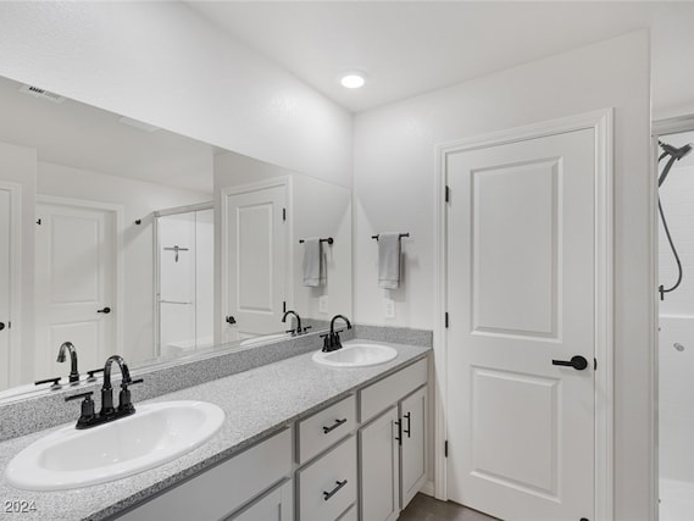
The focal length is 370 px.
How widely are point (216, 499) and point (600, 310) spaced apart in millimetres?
1810

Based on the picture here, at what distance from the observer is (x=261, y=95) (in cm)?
198

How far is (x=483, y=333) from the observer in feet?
6.87

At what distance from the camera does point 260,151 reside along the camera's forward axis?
6.50 feet

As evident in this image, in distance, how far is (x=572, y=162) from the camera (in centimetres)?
184

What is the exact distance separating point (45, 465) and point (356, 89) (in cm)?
227

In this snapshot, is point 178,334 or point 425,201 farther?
point 425,201

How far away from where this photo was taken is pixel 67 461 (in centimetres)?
108

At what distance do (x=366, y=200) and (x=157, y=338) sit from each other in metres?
1.56

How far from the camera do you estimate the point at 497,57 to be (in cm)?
195

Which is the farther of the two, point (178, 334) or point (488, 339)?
point (488, 339)

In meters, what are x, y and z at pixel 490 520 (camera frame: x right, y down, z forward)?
(0.80, 1.45, 2.02)

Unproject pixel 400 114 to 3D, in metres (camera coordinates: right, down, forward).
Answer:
(0.36, -0.98, 2.44)

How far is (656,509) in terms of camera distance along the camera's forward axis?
1.67 metres

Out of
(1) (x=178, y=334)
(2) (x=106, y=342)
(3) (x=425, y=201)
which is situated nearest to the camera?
(2) (x=106, y=342)

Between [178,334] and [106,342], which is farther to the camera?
[178,334]

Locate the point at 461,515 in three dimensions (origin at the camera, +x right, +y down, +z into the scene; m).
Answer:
(0.65, 1.45, 2.06)

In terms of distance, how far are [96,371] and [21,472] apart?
1.52ft

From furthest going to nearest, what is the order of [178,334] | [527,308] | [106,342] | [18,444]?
[527,308], [178,334], [106,342], [18,444]

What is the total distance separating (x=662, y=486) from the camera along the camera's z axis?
2.26 m

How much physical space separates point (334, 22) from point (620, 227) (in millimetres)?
1662

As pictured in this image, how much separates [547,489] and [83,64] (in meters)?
2.79

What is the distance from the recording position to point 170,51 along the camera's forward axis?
1563mm
